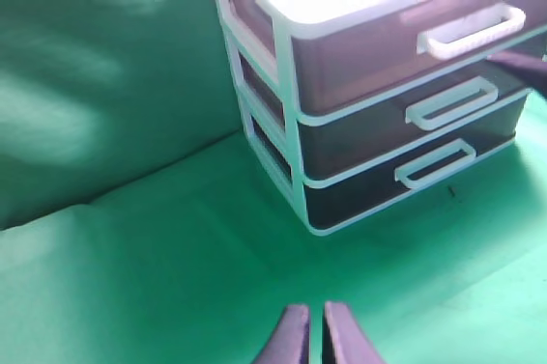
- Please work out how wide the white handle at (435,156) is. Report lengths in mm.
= 36
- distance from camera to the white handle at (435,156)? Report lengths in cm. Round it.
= 59
